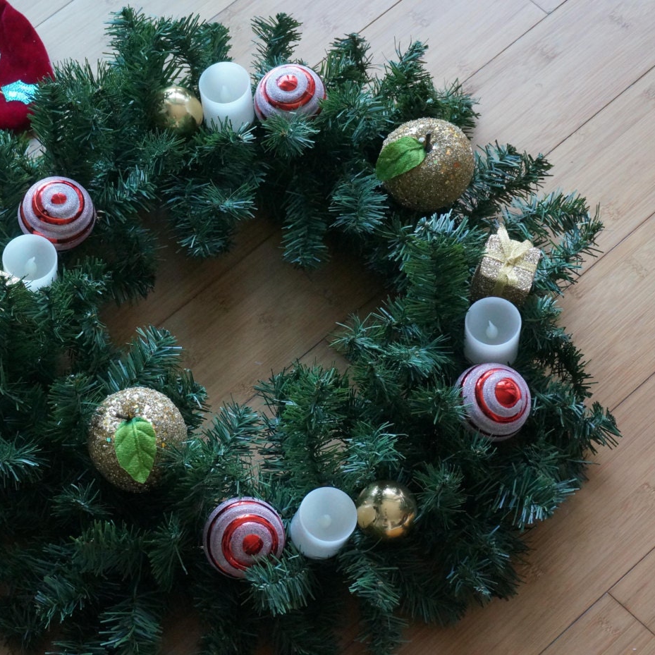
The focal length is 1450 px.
(1) How much is the width of the gold glitter gift box ornament at (506, 268)?
A. 7 cm B. 4 cm
Solution: B
(2) What width must the gripper clear to close on the white candle holder cup at (323, 523)?
A. 1 cm B. 8 cm C. 2 cm D. 4 cm
Solution: D
(3) Planning a pinch grasp: is the red and white striped ball ornament at (242, 534) narrower than the 4 cm finger gap?
A. Yes B. No
Solution: B
(4) Could you estimate how far the red and white striped ball ornament at (242, 534) is from the camera?
A. 261 cm B. 162 cm C. 418 cm D. 101 cm
Solution: D
(5) Tell me the distance from the viewpoint to the white candle holder cup at (323, 523).
A. 201 cm B. 102 cm
Solution: B
(6) Would you mind estimating how wide the gold glitter apple ornament at (426, 164) is?
A. 5 cm B. 3 cm C. 8 cm
Solution: C
(7) The gold ball ornament at (134, 436) — how wide is it in reality?
A. 7 cm B. 73 cm C. 16 cm D. 34 cm
Solution: A
